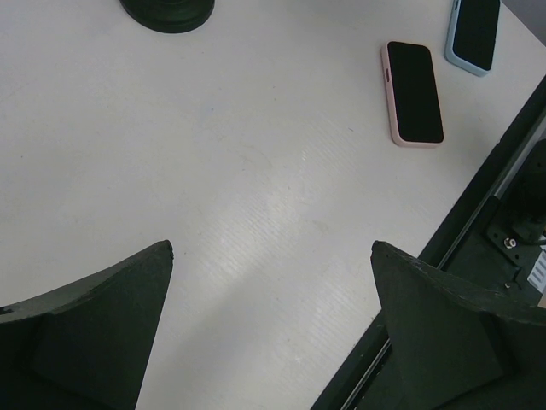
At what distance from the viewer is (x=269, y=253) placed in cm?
36.7

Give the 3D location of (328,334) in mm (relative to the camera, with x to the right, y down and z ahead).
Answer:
(58, 136, 366)

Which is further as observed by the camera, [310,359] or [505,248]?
[505,248]

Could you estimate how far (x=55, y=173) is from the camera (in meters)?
0.331

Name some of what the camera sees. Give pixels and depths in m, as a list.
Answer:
- blue-cased phone (473, 32): 0.491 m

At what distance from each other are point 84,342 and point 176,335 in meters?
0.268

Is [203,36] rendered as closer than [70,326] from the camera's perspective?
No

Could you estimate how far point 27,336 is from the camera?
2.50 inches

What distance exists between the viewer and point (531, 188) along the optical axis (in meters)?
0.435

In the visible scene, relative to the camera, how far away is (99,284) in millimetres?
94

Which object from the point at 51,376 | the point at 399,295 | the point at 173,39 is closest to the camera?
the point at 51,376

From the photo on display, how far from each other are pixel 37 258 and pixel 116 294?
0.921 feet

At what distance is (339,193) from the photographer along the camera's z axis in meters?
0.401

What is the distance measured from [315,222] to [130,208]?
20.0 cm

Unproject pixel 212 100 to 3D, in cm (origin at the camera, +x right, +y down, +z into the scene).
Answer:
(-7.2, -12.7, 38.5)

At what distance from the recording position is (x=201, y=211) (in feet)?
1.176

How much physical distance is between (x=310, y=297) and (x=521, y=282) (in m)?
0.291

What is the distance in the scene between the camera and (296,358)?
353mm
